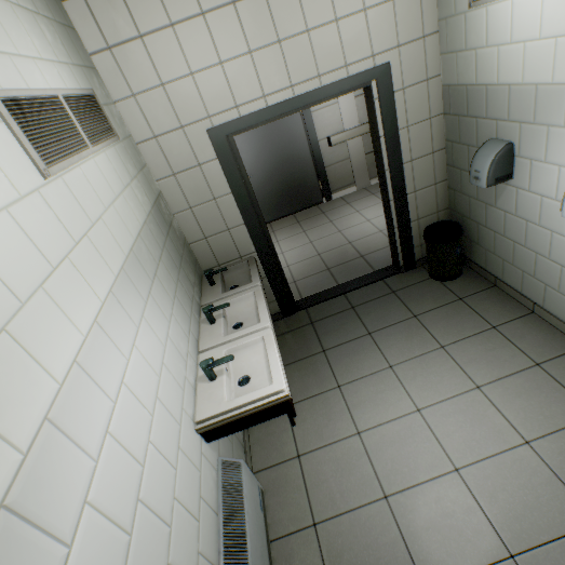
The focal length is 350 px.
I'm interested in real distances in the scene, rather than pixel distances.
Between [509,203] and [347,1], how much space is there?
6.97 feet

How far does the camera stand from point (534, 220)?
2694mm

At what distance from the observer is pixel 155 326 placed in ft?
6.53

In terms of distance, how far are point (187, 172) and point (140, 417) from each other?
94.0 inches

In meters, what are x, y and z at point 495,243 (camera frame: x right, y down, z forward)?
(2.06, -0.37, 3.27)

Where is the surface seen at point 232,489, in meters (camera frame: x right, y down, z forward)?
(-0.29, 1.21, 1.99)

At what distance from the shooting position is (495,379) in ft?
8.65

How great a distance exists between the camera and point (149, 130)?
3040 mm

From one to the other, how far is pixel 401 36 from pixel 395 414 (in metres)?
3.18

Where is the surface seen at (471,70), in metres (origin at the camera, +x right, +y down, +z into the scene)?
(1.54, -1.72, 2.81)

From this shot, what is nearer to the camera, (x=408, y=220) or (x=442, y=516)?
(x=442, y=516)

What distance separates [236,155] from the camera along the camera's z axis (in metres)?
3.25

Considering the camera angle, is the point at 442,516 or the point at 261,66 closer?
the point at 442,516

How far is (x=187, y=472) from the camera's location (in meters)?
1.70

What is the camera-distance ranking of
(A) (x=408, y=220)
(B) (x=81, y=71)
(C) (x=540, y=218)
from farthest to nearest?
(A) (x=408, y=220) > (C) (x=540, y=218) > (B) (x=81, y=71)

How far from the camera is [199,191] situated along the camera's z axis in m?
3.35

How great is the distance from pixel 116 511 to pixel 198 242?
273 cm

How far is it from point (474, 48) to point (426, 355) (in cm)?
251

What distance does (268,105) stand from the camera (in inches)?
122

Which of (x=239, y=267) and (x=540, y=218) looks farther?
(x=239, y=267)

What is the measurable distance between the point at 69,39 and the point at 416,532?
3883mm

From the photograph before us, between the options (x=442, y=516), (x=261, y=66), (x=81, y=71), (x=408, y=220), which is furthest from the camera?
(x=408, y=220)

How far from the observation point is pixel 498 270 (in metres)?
3.37
